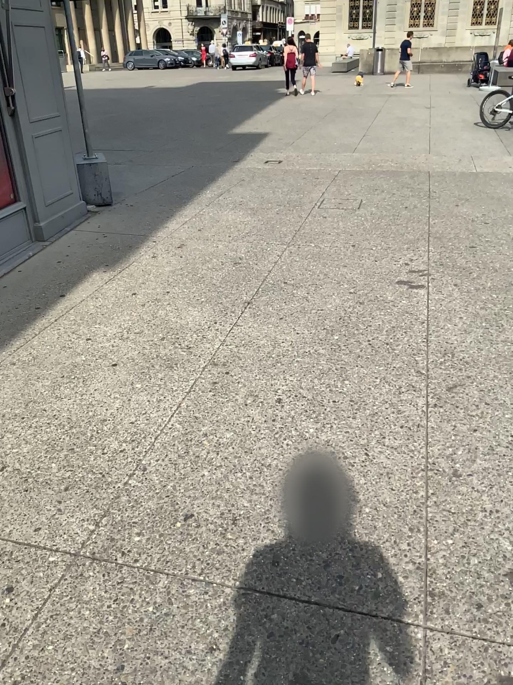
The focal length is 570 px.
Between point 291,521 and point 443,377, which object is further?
point 443,377

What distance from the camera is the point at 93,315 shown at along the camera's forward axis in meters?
3.60

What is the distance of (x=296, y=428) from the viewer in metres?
2.50

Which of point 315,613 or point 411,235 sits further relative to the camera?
point 411,235

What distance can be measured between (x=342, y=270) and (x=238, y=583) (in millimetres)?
2735

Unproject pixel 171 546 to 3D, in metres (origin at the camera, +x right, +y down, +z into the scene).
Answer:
(-0.29, 0.71, 1.92)

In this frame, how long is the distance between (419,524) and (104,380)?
1690 mm

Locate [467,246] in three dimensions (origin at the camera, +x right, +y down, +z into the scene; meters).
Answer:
(1.66, -0.70, 4.45)

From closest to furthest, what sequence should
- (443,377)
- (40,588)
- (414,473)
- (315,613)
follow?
(315,613) → (40,588) → (414,473) → (443,377)

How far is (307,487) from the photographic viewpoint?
2162 millimetres

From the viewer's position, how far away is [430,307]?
11.6 feet

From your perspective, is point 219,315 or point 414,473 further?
point 219,315

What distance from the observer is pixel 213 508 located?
6.81ft

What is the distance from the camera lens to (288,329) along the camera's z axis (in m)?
3.34

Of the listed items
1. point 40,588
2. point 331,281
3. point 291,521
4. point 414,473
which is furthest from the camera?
point 331,281

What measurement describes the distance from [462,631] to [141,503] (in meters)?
1.14

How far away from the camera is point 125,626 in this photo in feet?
5.44

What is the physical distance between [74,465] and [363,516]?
1159mm

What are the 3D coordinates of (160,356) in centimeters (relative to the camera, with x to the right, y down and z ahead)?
(-52, 11, 311)

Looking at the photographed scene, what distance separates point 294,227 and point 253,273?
103 cm

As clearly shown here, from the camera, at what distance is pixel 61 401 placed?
2738mm

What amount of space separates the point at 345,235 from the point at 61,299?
7.62 ft

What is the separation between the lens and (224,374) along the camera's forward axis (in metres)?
2.91
